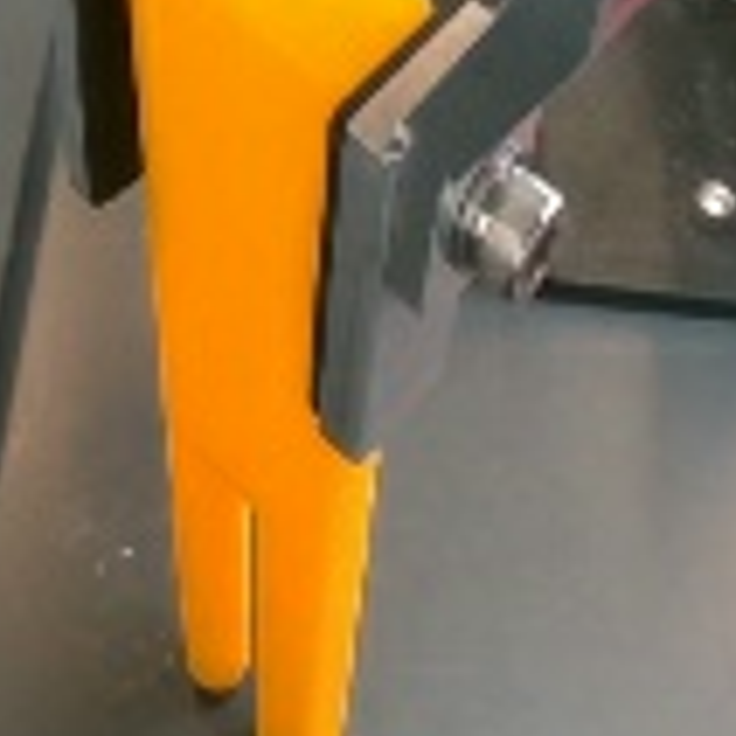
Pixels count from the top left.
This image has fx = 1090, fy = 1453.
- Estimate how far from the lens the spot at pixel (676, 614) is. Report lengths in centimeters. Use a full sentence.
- Measured from the camera, the spot at pixel (676, 614) is 27.3 centimeters away.
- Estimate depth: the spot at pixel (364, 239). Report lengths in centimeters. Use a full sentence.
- The spot at pixel (364, 239) is at a depth of 11.9 centimeters.
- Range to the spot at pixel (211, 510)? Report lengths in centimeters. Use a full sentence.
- The camera sees the spot at pixel (211, 510) at a depth of 20.1 centimeters.
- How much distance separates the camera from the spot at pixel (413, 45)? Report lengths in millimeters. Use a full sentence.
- The spot at pixel (413, 45) sits 120 millimeters from the camera.
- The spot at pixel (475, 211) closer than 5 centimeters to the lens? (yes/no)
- No
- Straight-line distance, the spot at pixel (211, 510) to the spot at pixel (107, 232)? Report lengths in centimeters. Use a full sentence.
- The straight-line distance between the spot at pixel (211, 510) and the spot at pixel (107, 232) is 12.3 centimeters.
